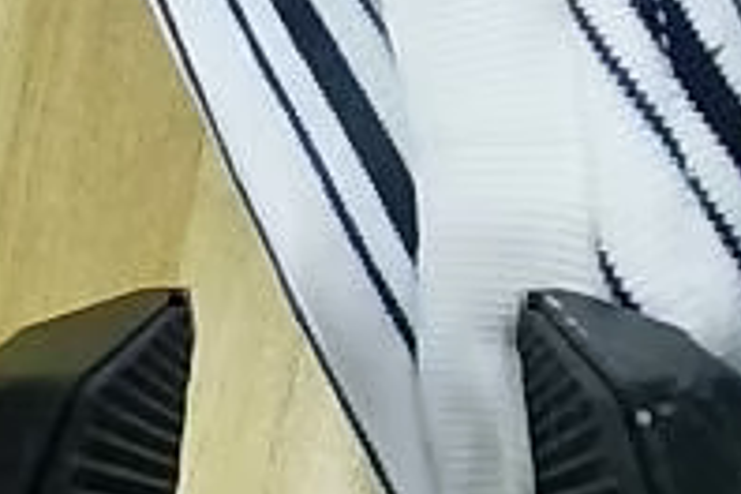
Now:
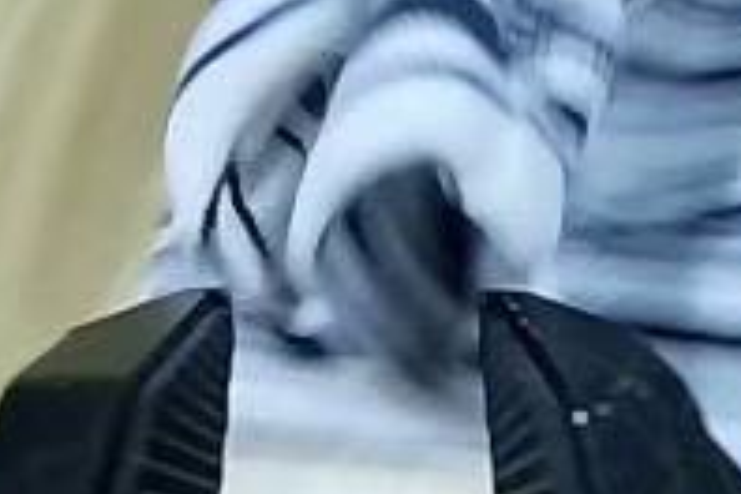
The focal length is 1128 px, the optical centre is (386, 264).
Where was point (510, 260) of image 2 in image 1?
moved
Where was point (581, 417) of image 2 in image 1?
on the gripper
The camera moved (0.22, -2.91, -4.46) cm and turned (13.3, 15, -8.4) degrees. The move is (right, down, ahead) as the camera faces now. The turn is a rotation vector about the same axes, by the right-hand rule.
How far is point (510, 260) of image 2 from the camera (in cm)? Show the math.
Match in image 1: it moved, so can't triangulate
Estimated depth ≈ 10.9 cm
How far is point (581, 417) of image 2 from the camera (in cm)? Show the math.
Match in image 1: it moves with the camera, so can't triangulate
Estimated depth ≈ 7.2 cm
